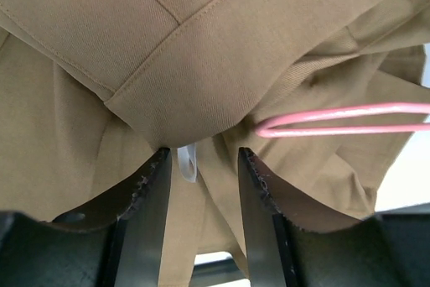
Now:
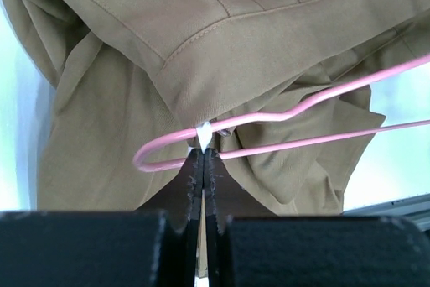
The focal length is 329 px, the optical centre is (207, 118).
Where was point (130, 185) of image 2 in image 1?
[68, 194]
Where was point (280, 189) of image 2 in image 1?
hidden
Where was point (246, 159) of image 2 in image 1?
[230, 157]
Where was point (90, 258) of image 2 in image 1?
on the gripper
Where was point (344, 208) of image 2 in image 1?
[377, 210]
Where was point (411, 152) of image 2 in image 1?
out of view
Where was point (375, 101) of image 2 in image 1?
out of view
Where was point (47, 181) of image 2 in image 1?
out of view
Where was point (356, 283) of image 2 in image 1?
on the gripper
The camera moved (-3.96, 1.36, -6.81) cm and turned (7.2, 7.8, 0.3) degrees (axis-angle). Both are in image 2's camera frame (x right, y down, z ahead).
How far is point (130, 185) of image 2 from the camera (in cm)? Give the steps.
In image 1: (68, 194)
Lens distortion: small
Corrected for the turn = (68, 194) rotated by (-7.2, -7.8, -0.3) degrees = (5, 248)
Disparity in x = 5 − 130 = -125 px
Pixels from centre = 5 − 207 = -202 px
Depth = (focal length × move right − pixels from centre × move ahead) / disparity = (329 × (-3.96) − (-202) × (-6.81)) / (-125) = (-1302.84 − 1375.62) / (-125) = -2678.46 / (-125) = 21.4 cm
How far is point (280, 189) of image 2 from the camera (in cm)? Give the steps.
In image 1: hidden, so can't triangulate
Depth ≈ 24.4 cm
